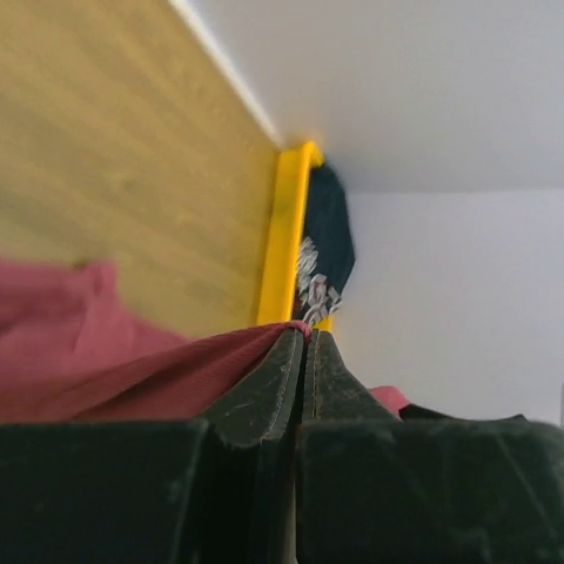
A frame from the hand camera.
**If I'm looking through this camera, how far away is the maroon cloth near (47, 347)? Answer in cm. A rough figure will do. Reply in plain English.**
The depth at the maroon cloth near (47, 347) is 36 centimetres.

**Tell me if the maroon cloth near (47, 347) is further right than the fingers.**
no

